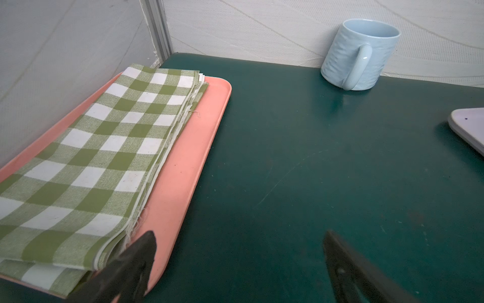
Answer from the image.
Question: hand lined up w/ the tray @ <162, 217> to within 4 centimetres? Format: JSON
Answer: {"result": false}

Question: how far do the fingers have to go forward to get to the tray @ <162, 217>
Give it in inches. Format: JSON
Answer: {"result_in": 2.3}

